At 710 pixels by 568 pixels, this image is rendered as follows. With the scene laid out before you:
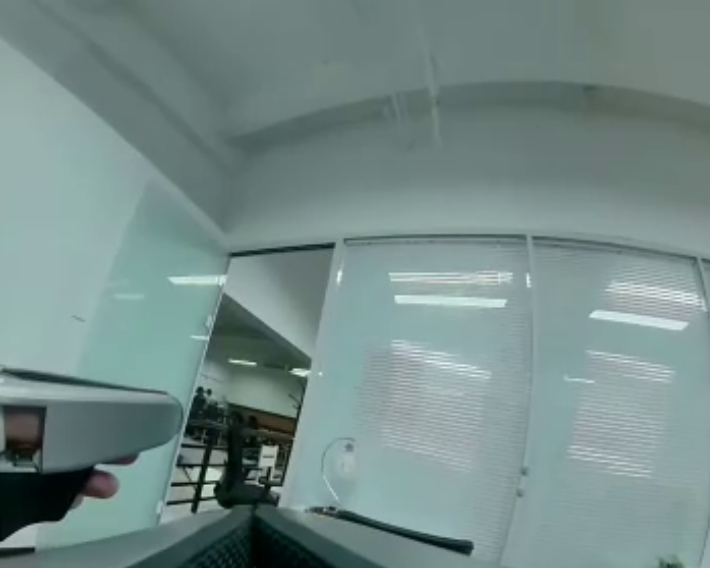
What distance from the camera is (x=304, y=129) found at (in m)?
2.450

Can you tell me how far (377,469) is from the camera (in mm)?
1321

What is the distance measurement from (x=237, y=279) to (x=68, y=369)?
4.735 feet

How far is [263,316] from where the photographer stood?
260.1 cm

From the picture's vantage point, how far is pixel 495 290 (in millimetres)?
1580

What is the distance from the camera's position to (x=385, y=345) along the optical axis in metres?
1.609

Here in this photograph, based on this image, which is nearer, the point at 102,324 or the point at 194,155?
the point at 102,324

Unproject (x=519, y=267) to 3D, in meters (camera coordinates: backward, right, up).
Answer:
(-1.596, 0.831, 0.102)

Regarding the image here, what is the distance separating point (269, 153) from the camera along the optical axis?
2595 millimetres

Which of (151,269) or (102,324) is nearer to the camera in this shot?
(102,324)

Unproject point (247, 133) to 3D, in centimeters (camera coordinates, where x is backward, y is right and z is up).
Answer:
(-243.0, -81.7, 129.3)

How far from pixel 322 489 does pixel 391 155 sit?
2.086 m

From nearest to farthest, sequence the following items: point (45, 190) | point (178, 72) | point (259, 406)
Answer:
point (45, 190), point (178, 72), point (259, 406)

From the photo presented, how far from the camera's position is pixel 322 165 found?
91.21 inches

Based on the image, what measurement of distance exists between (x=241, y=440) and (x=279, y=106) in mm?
2774

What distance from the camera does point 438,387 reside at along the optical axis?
1438 millimetres

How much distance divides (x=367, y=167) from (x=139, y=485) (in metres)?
2.638

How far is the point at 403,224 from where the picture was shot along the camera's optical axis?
1891 mm

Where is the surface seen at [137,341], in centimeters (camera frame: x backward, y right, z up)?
(-146.4, -124.9, -29.4)

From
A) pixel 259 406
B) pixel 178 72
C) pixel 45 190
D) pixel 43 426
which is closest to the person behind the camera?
pixel 43 426

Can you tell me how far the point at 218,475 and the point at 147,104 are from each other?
319.6 centimetres

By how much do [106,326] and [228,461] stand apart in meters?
1.676
